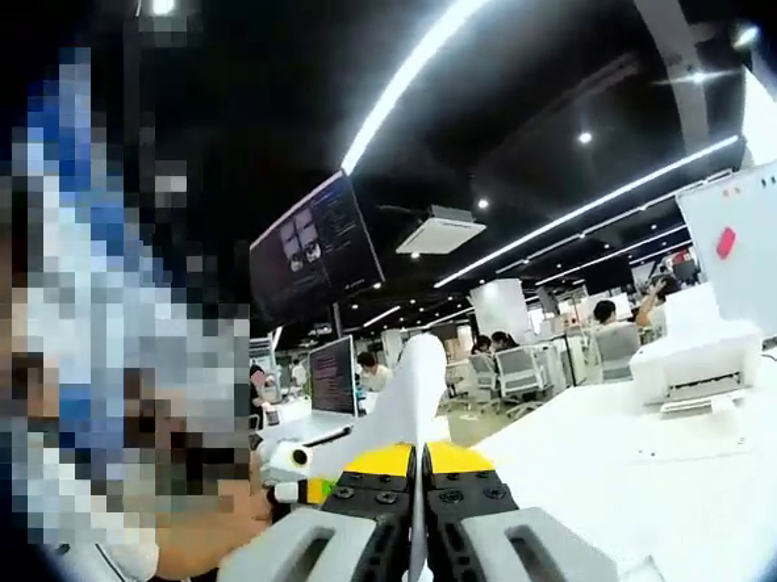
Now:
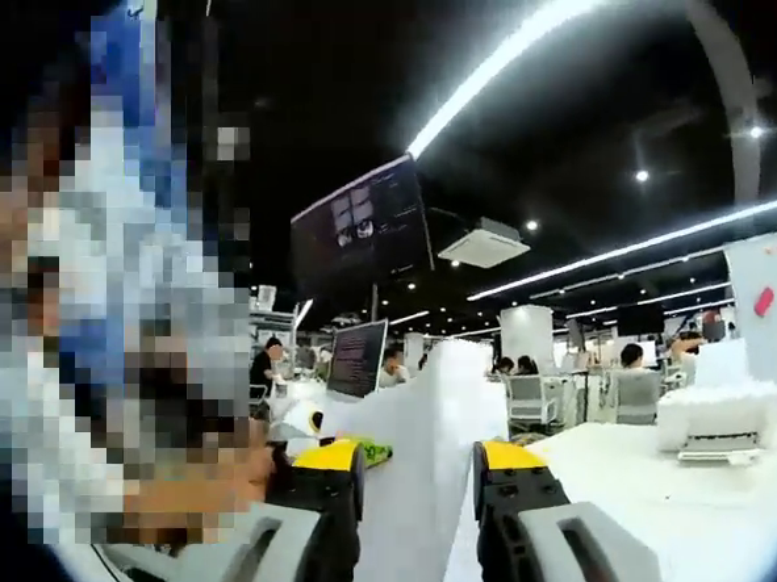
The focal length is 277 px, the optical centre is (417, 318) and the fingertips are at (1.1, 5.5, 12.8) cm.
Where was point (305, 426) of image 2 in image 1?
[289, 464]
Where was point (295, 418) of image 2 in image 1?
[277, 459]
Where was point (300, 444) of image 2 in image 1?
[283, 488]
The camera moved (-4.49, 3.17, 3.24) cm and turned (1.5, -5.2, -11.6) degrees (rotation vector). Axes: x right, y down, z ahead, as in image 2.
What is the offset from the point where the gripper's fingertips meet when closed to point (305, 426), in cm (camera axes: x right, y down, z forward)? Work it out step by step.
In image 1: (289, 464)
Lens distortion: too large to triangulate
Depth by eye ~ 27.3 cm
Right of the camera ~ -12.4 cm
Down from the camera ~ 11.9 cm
Offset = (right, down, depth) - fingertips = (-12.4, 11.9, 27.3) - (1.1, 5.5, 12.8) = (-13.5, 6.4, 14.5) cm
Between the fingers? no
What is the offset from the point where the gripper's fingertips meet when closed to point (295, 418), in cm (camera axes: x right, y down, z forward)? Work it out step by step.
In image 1: (277, 459)
Lens distortion: too large to triangulate
Depth by eye ~ 27.0 cm
Right of the camera ~ -13.5 cm
Down from the camera ~ 11.0 cm
Offset = (right, down, depth) - fingertips = (-13.5, 11.0, 27.0) - (1.1, 5.5, 12.8) = (-14.6, 5.5, 14.2) cm
Between the fingers? no
